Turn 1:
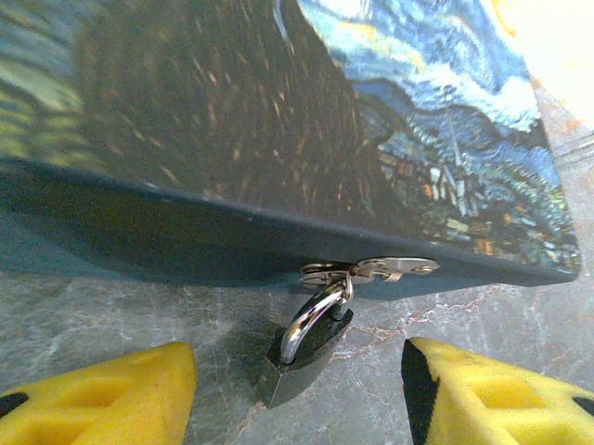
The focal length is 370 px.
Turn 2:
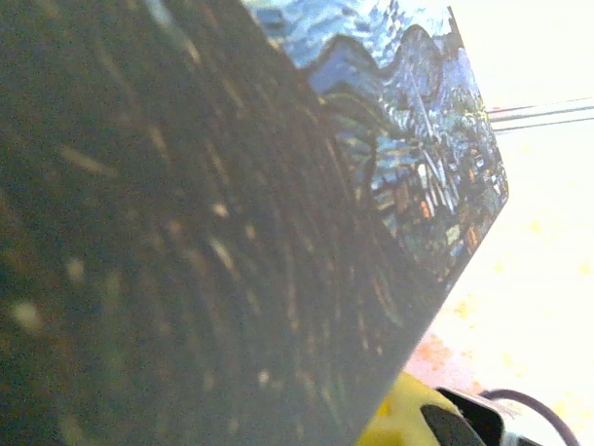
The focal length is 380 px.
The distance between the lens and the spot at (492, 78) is 62 cm.
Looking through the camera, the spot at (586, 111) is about 65 cm away.
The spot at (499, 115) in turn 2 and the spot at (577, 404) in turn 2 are 48 cm apart.
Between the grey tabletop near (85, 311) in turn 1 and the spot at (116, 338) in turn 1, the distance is 1 cm.
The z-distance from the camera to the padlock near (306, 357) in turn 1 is 10 cm.
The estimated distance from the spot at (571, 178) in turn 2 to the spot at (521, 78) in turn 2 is 19 cm.
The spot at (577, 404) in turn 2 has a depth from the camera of 57 cm.
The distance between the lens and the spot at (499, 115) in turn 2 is 69 cm.
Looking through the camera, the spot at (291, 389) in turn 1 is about 11 cm away.
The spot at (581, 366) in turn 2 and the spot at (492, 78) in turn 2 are 46 cm apart.
